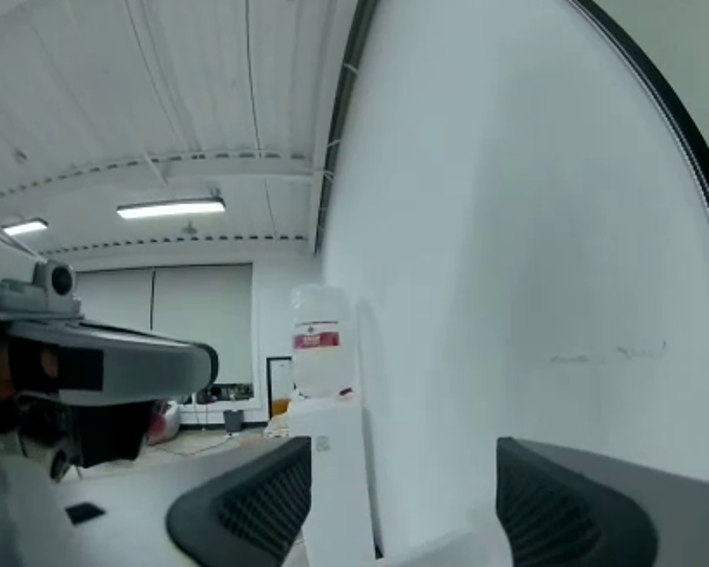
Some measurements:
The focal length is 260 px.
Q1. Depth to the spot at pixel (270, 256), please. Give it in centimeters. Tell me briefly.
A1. The distance between the lens and the spot at pixel (270, 256) is 437.9 centimeters.

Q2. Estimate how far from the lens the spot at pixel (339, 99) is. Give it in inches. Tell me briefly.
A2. From the viewpoint of this photo, the spot at pixel (339, 99) is 72.9 inches away.

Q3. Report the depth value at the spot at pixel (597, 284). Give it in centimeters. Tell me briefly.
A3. The distance between the lens and the spot at pixel (597, 284) is 16.9 centimeters.

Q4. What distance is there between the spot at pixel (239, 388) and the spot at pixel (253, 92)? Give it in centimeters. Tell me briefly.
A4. Between the spot at pixel (239, 388) and the spot at pixel (253, 92), the distance is 388.1 centimeters.

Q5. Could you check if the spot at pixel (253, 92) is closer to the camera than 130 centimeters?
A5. No

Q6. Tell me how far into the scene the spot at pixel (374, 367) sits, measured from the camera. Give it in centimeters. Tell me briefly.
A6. The depth of the spot at pixel (374, 367) is 92.0 centimeters.

